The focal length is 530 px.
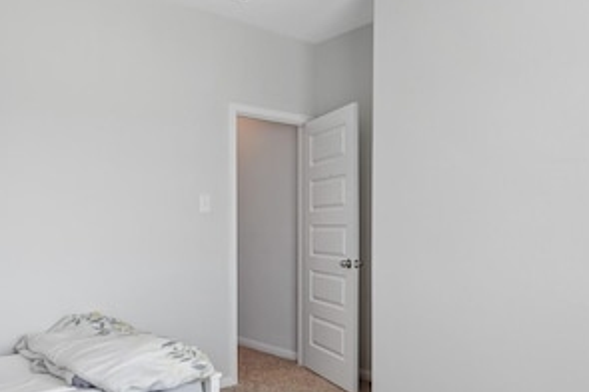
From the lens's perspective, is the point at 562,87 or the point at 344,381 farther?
the point at 344,381

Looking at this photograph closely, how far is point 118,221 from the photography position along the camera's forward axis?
10.3 feet

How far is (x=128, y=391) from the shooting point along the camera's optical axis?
2040mm

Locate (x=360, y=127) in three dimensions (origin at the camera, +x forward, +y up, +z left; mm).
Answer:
(4023, 493, -442)

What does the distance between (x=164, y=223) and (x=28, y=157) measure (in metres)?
0.95

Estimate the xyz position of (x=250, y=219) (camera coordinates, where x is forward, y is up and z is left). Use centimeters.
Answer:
(495, -22, 44)

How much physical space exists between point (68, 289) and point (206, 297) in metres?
0.98

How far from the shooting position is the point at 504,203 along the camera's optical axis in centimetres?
275

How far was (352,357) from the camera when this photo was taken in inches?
143

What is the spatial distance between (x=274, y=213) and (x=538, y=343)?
255 cm

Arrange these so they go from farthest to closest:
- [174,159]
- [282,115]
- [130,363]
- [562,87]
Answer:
1. [282,115]
2. [174,159]
3. [562,87]
4. [130,363]

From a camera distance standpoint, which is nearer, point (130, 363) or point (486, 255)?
point (130, 363)

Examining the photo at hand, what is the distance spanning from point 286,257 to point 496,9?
2526 millimetres

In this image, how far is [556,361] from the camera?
2560 mm

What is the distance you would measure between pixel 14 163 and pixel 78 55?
2.47ft

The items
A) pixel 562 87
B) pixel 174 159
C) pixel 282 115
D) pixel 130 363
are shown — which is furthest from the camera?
pixel 282 115

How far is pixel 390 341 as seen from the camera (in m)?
3.18

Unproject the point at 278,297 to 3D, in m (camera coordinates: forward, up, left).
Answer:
(4.68, -0.89, 0.17)

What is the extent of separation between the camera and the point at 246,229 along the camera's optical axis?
16.3ft

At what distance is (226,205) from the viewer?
12.1 ft

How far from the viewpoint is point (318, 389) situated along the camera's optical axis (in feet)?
12.1

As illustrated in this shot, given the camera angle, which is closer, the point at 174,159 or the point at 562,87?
the point at 562,87

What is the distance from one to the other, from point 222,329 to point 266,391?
510 millimetres
